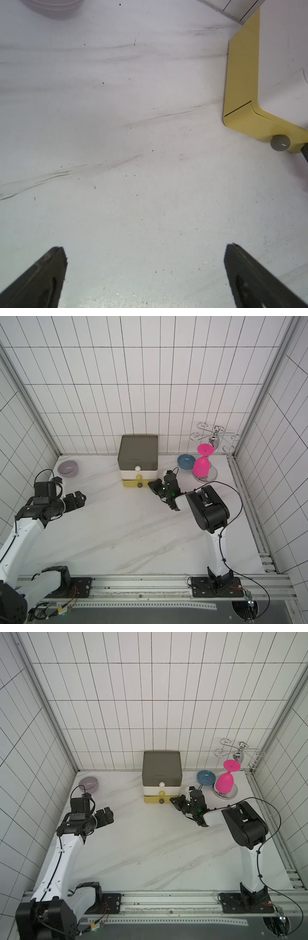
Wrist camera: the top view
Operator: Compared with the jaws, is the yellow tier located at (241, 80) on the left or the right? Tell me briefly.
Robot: Measured against the claw, the yellow tier located at (241, 80) lies right.
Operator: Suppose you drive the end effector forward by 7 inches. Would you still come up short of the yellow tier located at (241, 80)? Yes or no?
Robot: yes
